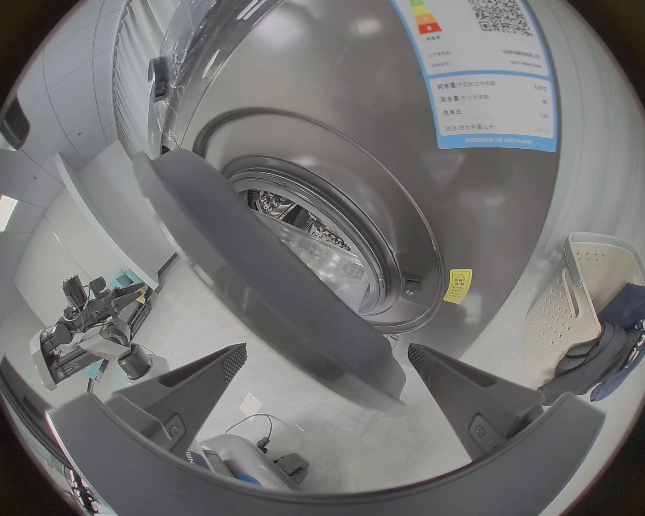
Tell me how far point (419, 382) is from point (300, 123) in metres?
0.65

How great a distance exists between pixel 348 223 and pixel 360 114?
0.313 feet

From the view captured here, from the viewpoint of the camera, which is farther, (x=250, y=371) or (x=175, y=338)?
(x=175, y=338)

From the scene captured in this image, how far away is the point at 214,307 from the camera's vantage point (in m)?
1.13

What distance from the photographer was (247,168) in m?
0.17

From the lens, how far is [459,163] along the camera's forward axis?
2.72 inches

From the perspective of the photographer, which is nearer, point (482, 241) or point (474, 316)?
point (482, 241)

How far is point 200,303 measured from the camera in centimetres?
124.9

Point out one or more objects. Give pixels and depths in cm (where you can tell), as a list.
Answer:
- ajar door (268, 283)
- washing machine (403, 133): 7.5 cm
- laundry basket (561, 316)

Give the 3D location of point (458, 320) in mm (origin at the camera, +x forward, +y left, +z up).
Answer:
(163, -155, -72)

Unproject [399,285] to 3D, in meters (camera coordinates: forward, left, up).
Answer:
(0.186, -0.086, -0.031)

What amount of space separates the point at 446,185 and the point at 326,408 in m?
0.67

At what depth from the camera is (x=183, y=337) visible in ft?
3.44

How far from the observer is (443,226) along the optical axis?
0.10 m

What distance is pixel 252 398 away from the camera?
581mm

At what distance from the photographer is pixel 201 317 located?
1133 mm

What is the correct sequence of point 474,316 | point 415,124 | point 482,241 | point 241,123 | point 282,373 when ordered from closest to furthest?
point 415,124 < point 482,241 < point 241,123 < point 474,316 < point 282,373

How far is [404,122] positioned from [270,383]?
83.4cm
